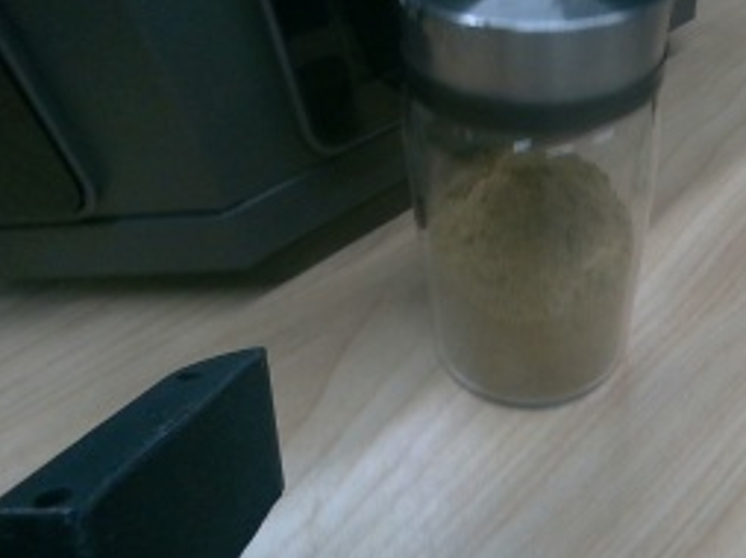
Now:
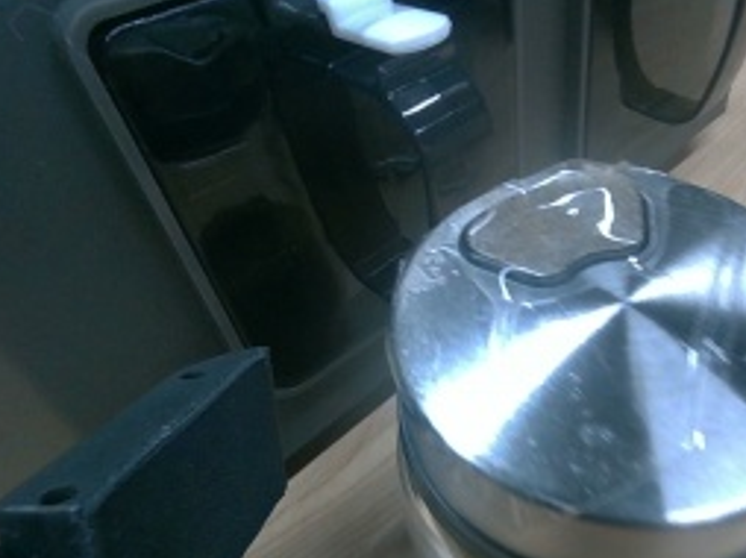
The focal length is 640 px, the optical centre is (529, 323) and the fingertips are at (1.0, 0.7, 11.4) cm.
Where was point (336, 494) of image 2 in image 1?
[361, 267]
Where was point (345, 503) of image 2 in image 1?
[367, 272]
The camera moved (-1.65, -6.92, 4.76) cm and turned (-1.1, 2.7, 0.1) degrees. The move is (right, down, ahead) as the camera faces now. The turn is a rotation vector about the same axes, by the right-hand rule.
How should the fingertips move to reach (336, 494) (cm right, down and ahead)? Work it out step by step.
In image 1: (361, 267)
Lens distortion: small
Without the rotation = (361, 267) rotated by (1.1, -2.7, -0.1) degrees = (328, 254)
Shift in y = 254 - 494 = -240 px
Pixels from centre = 254 - 323 = -69 px
Depth = (focal length * move down - pixels from centre * move ahead) / shift = (640 * (-6.92) - (-69) * 4.76) / (-240) = (-4428.8 - (-328.44)) / (-240) = -4100.36 / (-240) = 17.1 cm
Right of the camera = (x - centre x) * depth / focal length = (336 - 529) * 17.1 / 640 = -5.2 cm
Down from the camera = (y - centre y) * depth / focal length = (494 - 323) * 17.1 / 640 = 4.6 cm
From the fingertips = (right, down, depth) - fingertips = (-5.2, 4.6, 17.1) - (1.0, 0.7, 11.4) = (-6.2, 3.9, 5.7) cm
Between the fingers? no
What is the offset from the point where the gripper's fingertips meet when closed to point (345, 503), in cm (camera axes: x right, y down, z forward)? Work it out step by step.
In image 1: (367, 272)
Lens distortion: small
Without the rotation = (367, 272) rotated by (1.1, -2.7, -0.1) degrees = (334, 259)
Shift in y = 259 - 503 = -244 px
Pixels from centre = 259 - 323 = -64 px
Depth = (focal length * move down - pixels from centre * move ahead) / shift = (640 * (-6.92) - (-64) * 4.76) / (-244) = (-4428.8 - (-304.64)) / (-244) = -4124.16 / (-244) = 16.9 cm
Right of the camera = (x - centre x) * depth / focal length = (345 - 529) * 16.9 / 640 = -4.9 cm
Down from the camera = (y - centre y) * depth / focal length = (503 - 323) * 16.9 / 640 = 4.8 cm
From the fingertips = (right, down, depth) - fingertips = (-4.9, 4.8, 16.9) - (1.0, 0.7, 11.4) = (-5.9, 4.1, 5.5) cm
Between the fingers? no
